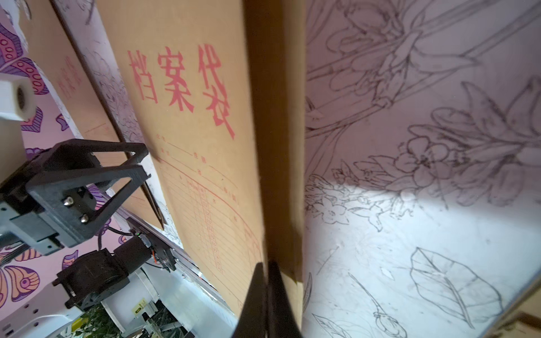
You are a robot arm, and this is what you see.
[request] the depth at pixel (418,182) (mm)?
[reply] about 89 mm
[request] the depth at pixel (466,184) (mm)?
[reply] about 79 mm
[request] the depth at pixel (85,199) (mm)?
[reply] about 192 mm
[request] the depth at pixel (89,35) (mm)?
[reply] about 215 mm
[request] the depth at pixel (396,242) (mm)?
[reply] about 107 mm
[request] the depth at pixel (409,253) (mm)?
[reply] about 106 mm
